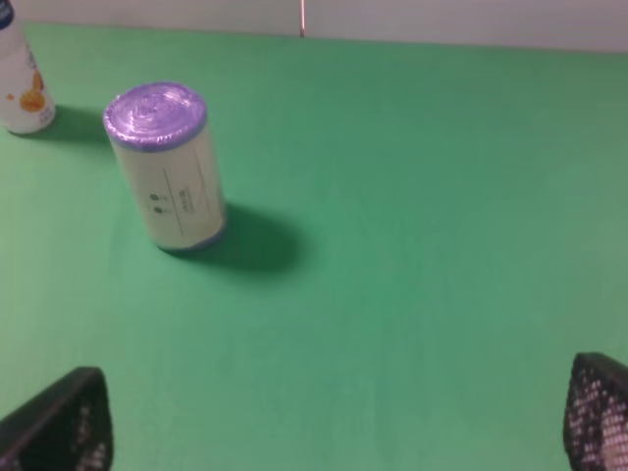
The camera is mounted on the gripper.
- What distance is point column 541, row 304 from the camera at in centimetres?
= 43.6
- Would you say point column 80, row 72 sits under 30 centimeters away from the camera? Answer yes or no.
= No.
- What distance is point column 171, row 286 from the camera at in centimetres?
= 44.4
- Is the gap between the camera and point column 577, row 295 smaller than 100 centimeters? Answer yes or no.
= Yes.
- How far is point column 395, row 271 from where the picture was taken in centimetres?
= 45.4
- I'm wondering how far point column 395, row 271 is from point column 577, row 295. Measure in centimetres.
= 13.2
- Let me check the distance from point column 541, row 304 to point column 80, row 72. Measure in centimetres.
= 48.8
